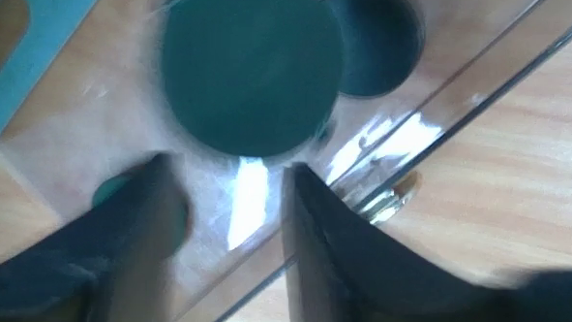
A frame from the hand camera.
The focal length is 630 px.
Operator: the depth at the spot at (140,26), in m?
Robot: Roughly 0.300 m
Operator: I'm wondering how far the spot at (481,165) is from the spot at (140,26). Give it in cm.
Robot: Roughly 17.1 cm
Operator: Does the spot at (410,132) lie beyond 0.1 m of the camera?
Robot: Yes
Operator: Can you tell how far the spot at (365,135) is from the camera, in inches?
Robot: Roughly 11.3 in
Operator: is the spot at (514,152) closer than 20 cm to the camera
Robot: No
